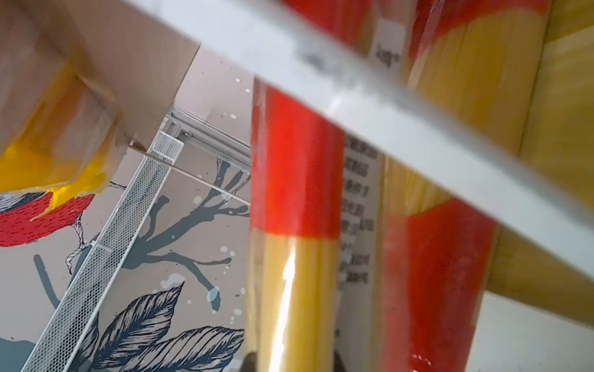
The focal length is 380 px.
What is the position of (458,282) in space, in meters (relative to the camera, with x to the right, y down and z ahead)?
(0.067, 0.037, 0.164)

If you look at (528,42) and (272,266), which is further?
(528,42)

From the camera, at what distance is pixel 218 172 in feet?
2.882

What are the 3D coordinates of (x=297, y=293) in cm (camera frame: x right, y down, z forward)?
(0.0, 1.7, 6.7)

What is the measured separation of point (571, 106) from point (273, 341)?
0.537 feet

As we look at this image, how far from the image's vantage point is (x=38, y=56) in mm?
89

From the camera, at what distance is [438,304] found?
0.165 metres

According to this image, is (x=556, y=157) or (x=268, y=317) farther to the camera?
(x=556, y=157)

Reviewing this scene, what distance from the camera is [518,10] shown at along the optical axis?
0.193 metres

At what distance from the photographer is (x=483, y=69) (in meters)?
0.198

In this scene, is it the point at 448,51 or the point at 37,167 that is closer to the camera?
the point at 37,167

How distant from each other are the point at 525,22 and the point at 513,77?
3.1cm

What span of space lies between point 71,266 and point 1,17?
71.8 centimetres

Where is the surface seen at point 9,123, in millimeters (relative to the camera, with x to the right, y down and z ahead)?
(-72, -15, 93)

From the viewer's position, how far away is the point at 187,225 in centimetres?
80.0

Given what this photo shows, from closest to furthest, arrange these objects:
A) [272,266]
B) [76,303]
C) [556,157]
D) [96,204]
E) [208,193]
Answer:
[272,266]
[556,157]
[76,303]
[96,204]
[208,193]

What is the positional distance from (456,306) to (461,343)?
0.013 m

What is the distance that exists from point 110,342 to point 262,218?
715 millimetres

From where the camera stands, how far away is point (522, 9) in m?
0.192

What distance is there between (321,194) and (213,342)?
0.746 m

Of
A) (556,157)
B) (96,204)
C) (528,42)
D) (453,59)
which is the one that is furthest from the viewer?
(96,204)

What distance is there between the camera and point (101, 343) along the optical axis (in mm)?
661

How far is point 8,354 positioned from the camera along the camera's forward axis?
60.0cm
